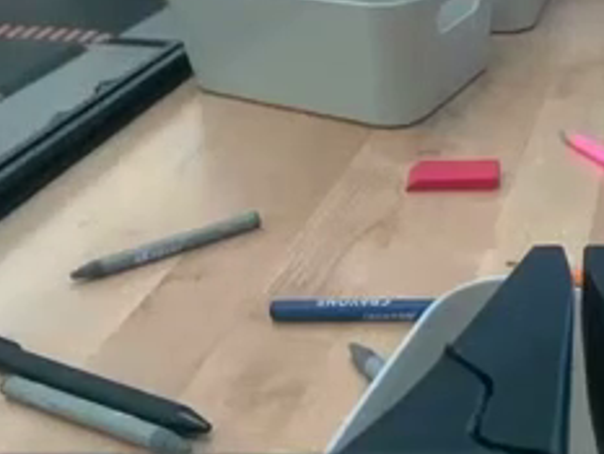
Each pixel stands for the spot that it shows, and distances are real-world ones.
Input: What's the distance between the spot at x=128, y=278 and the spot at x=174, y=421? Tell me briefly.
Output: Straight line: 10.7 centimeters.
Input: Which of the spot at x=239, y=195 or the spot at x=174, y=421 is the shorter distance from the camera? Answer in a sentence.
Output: The nearer one is the spot at x=174, y=421.
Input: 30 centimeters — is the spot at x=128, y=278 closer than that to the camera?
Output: no
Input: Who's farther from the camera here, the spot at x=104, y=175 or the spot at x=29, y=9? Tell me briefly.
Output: The spot at x=29, y=9, I'd say.
